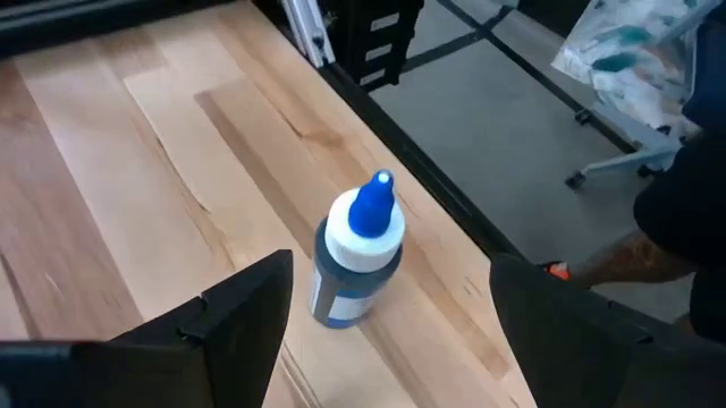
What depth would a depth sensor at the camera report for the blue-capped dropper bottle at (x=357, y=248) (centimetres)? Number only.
12.4
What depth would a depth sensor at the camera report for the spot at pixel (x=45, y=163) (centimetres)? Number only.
21.9
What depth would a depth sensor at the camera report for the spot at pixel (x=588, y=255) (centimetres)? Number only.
132.5
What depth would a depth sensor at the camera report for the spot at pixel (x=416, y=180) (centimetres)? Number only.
25.9
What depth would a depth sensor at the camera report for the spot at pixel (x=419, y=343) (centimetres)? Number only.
20.1
